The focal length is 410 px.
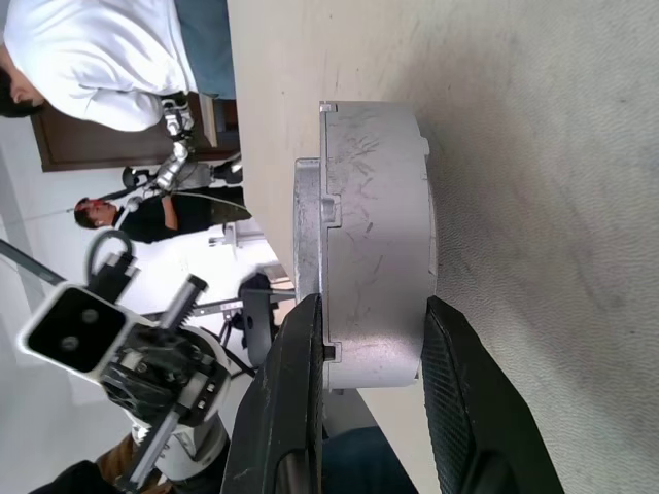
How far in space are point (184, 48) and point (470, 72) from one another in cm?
100.5

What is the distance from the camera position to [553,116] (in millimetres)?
99

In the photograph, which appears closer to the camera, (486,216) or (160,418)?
(486,216)

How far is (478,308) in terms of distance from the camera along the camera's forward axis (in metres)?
0.132

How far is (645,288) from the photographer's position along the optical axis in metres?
0.082

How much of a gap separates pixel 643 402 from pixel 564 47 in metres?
0.081

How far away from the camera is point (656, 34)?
0.077 m

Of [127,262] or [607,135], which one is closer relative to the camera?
[607,135]

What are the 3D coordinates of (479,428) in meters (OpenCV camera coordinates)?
(0.024, 0.029, 0.063)

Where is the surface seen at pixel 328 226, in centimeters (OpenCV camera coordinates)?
(0.1, -0.4, 8.8)

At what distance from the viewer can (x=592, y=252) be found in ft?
0.302

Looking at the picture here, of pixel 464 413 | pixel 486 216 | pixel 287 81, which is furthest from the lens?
pixel 287 81

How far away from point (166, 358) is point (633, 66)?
244mm

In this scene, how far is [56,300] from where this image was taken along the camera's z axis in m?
0.224

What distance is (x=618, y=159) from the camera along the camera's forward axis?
3.38 inches

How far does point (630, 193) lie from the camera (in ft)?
0.276

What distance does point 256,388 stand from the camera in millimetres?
69

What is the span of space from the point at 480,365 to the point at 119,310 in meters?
0.223

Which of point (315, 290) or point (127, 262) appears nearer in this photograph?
point (315, 290)

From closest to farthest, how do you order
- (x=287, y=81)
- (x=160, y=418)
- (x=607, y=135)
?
1. (x=607, y=135)
2. (x=160, y=418)
3. (x=287, y=81)

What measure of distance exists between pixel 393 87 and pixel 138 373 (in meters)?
0.205

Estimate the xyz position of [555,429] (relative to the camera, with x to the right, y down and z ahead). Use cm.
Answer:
(6.3, 5.0, 10.9)

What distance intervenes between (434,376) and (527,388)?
0.176ft
